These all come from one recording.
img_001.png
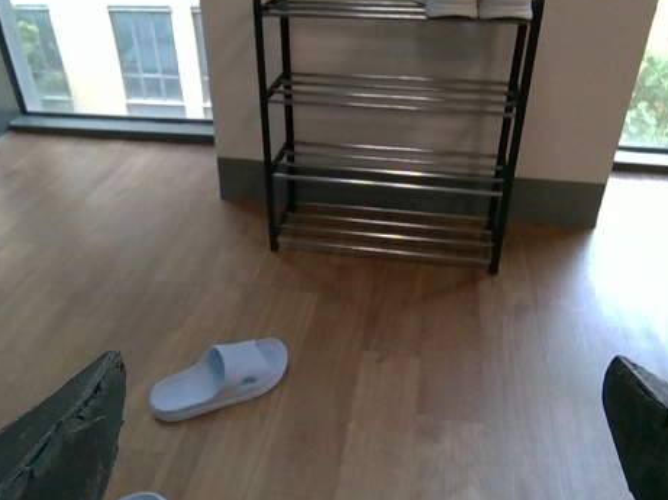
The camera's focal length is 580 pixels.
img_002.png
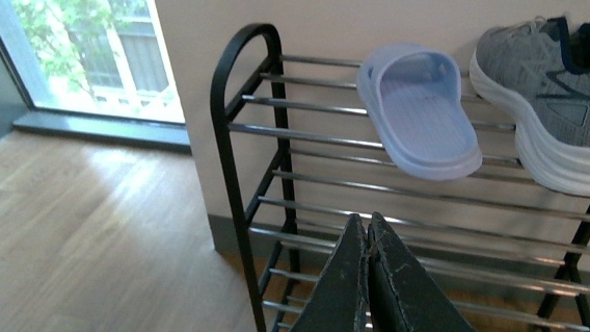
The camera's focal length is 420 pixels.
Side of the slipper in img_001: left.
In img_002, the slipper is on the right.
